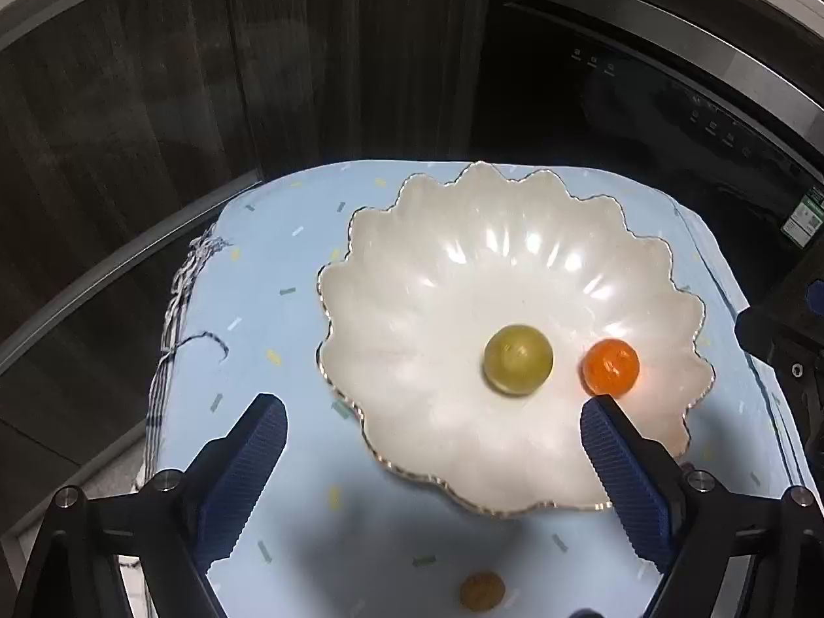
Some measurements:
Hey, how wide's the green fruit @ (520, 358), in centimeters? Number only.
5.0
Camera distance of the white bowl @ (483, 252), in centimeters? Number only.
35.0
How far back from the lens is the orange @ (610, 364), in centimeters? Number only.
26.5
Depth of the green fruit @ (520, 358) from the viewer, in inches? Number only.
10.4
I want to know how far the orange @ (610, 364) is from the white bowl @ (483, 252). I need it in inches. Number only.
5.8
